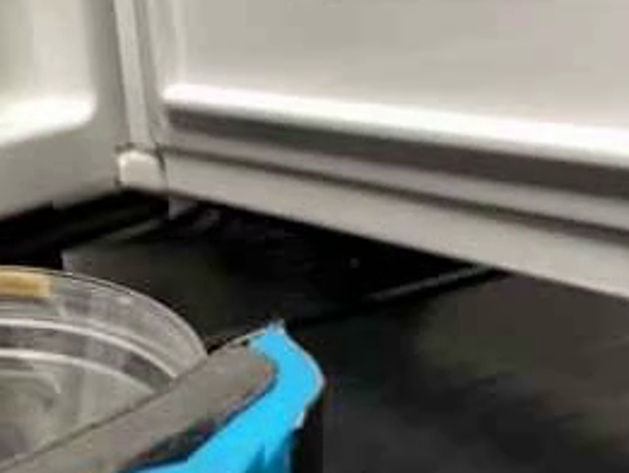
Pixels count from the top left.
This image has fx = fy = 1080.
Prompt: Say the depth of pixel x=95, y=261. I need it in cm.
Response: 47.5 centimeters.

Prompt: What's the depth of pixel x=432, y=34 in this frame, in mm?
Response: 330 millimeters.

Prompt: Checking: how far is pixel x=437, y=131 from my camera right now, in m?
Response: 0.329 meters.

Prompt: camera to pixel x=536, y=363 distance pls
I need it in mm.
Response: 348 millimeters.

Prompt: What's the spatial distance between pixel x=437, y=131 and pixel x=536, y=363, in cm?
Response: 8.1 centimeters.

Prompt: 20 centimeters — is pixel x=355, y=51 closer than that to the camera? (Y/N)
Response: N.

